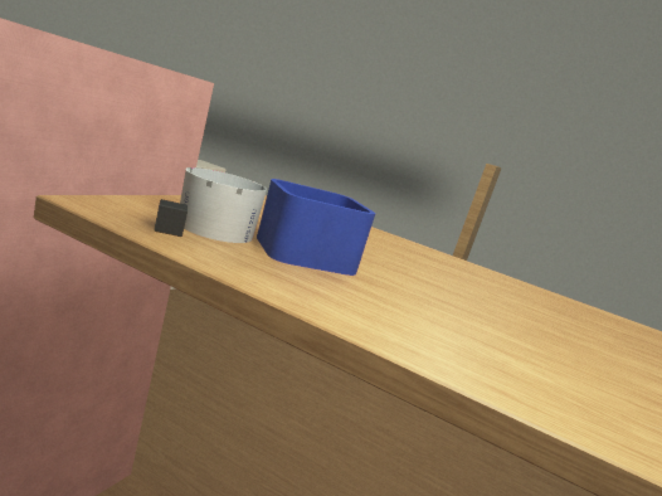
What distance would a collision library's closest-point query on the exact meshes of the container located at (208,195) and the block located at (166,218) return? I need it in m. 0.006 m.
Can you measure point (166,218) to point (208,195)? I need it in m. 0.057 m.
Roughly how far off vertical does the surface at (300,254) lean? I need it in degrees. 0°.
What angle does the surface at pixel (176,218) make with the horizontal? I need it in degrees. 90°.
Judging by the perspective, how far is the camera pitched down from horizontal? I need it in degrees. 12°.
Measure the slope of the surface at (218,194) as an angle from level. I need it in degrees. 88°.
